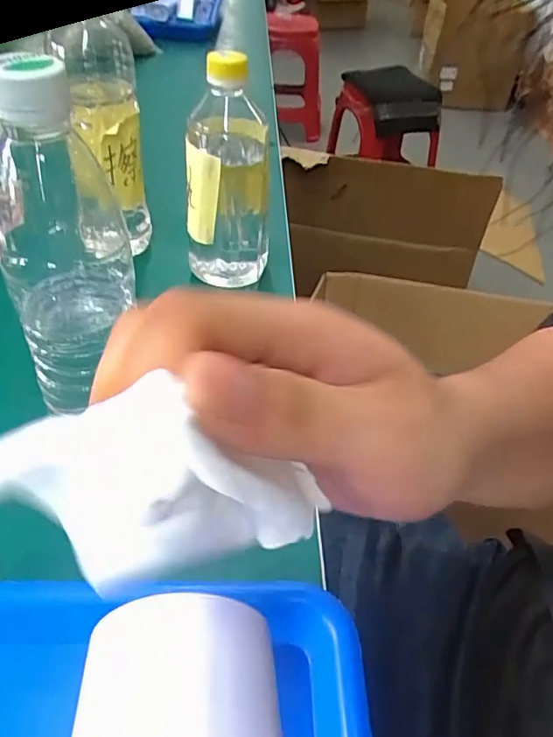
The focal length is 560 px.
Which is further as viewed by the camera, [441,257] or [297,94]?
[297,94]

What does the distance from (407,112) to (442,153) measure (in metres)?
0.89

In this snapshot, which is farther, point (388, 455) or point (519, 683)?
point (519, 683)

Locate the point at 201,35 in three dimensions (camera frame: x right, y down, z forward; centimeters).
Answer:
(-11.1, -49.3, 82.5)

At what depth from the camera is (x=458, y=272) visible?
1254 millimetres

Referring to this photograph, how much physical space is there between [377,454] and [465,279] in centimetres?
119.9

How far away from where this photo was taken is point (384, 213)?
3.709 feet

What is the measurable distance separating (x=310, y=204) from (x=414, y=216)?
0.23m

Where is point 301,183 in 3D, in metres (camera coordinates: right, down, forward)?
(0.046, -0.340, 1.024)

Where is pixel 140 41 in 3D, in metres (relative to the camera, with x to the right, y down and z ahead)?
(-0.214, -0.513, 0.874)

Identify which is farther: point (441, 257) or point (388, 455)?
point (441, 257)

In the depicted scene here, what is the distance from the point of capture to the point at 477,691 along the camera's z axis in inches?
13.99

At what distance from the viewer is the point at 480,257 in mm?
1192

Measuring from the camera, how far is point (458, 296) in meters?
1.03

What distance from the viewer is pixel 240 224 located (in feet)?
1.57

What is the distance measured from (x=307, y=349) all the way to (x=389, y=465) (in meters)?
0.04

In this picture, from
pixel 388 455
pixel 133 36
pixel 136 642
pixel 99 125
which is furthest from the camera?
pixel 133 36

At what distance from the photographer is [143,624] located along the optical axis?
0.14 m

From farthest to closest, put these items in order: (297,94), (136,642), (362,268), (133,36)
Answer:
(297,94) > (362,268) > (133,36) > (136,642)

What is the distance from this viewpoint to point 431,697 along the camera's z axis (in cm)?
36.3

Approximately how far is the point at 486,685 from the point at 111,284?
13.46 inches

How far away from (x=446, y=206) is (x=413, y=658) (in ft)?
3.13

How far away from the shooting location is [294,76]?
238.4cm
